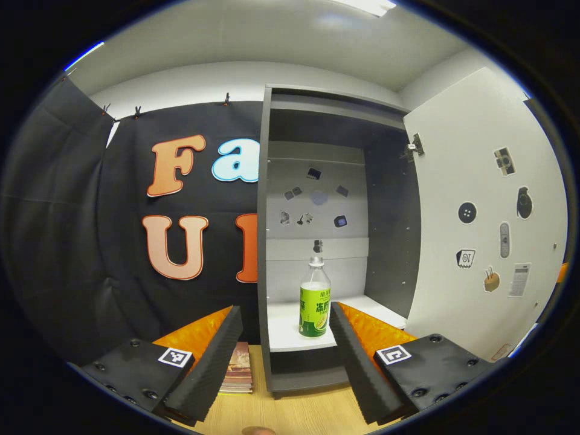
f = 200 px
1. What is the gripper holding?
The gripper doesn't appear to be holding anything, though a bottle stands between its jaws in view.
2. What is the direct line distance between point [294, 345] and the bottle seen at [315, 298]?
about 132 mm
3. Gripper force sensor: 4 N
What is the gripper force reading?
4 N
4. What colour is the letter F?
The letter F is orange.
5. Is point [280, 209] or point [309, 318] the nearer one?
point [309, 318]
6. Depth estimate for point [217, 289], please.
about 705 mm
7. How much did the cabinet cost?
I can't tell the cabinet's price from the photo.
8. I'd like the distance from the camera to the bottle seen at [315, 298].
about 347 mm
